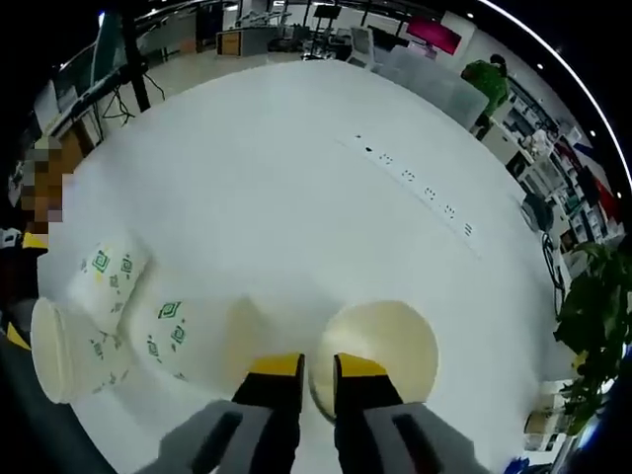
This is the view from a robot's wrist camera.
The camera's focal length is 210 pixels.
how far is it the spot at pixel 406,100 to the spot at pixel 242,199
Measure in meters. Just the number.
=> 0.637
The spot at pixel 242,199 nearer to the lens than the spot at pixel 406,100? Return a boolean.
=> true
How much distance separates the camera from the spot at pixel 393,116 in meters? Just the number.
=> 0.391
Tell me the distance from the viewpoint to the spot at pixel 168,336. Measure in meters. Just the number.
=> 0.094
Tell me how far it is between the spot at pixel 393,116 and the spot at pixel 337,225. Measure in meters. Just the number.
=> 0.378
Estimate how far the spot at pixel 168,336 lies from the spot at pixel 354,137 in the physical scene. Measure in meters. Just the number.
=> 0.355
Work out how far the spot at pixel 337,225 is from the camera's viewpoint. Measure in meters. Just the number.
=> 0.220
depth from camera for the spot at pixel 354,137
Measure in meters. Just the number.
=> 0.304
